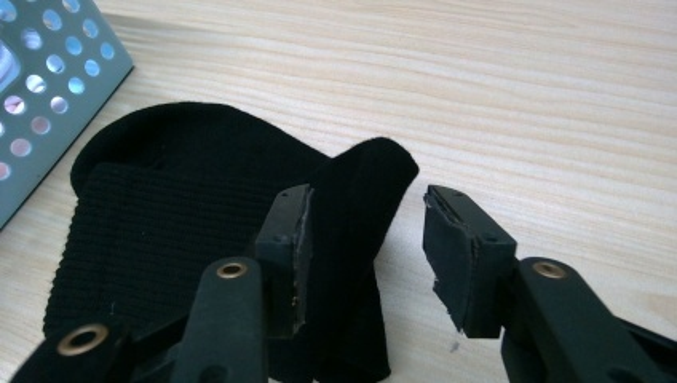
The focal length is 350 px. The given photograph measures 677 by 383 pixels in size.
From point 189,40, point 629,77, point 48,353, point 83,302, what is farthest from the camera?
point 189,40

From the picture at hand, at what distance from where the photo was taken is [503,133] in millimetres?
191

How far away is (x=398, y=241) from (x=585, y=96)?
0.143 m

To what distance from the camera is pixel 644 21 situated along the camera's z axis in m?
0.226

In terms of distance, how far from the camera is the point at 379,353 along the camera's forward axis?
0.126m

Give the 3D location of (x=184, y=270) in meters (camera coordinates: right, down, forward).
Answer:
(-0.058, 0.030, 0.130)

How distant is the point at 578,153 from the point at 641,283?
0.068 metres

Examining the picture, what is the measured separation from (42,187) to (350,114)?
18.0 cm

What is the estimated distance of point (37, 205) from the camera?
0.189m

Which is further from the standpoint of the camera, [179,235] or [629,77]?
[629,77]

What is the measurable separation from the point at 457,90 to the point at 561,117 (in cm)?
5.9

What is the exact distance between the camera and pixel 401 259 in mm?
162

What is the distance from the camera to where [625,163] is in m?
0.178

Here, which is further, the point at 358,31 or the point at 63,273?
the point at 358,31

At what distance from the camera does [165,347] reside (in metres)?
0.061

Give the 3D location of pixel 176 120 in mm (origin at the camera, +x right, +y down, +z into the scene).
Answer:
(-82, -36, 175)

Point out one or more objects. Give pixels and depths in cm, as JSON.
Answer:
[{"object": "cloth", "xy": [182, 209], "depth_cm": 14.8}]

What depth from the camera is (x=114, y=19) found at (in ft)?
0.870
